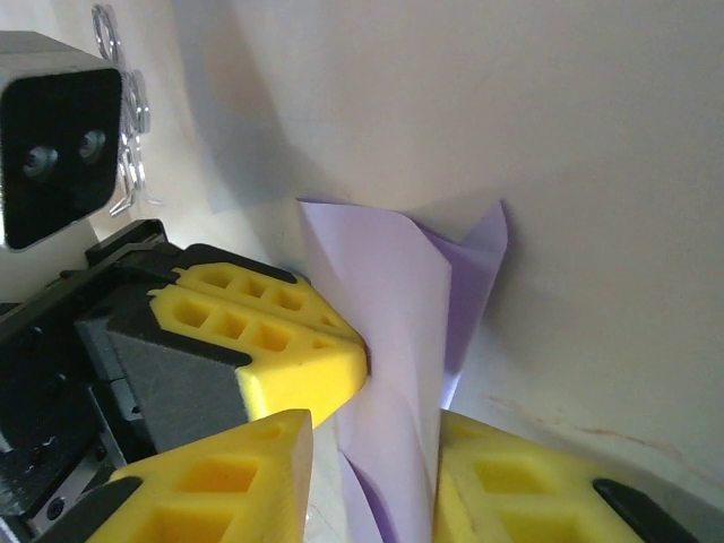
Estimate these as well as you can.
depth at pixel 205,95 ... 19.8 cm.
pixel 639,457/pixel 494,387 farther from lens ... Pixel 494,387.
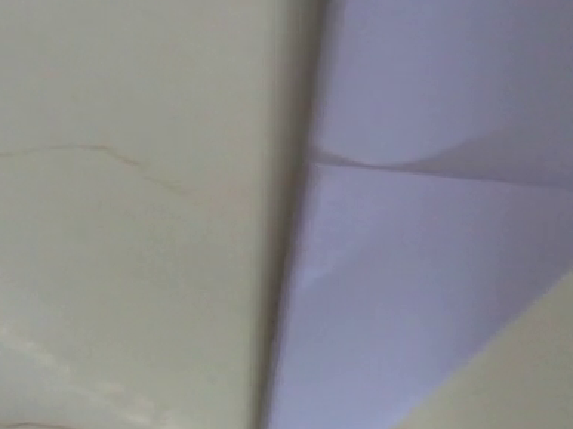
depth at pixel 514,295 ... 15.3 cm.
pixel 265,108/pixel 517,318 farther from lens ... Pixel 517,318.
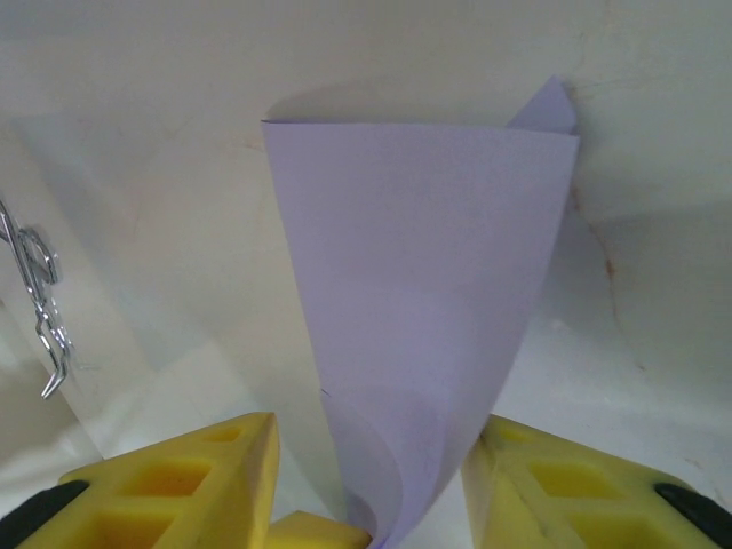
depth at pixel 74,23 ... 17.2 cm.
pixel 493,180/pixel 165,137 farther from lens ... Pixel 165,137.
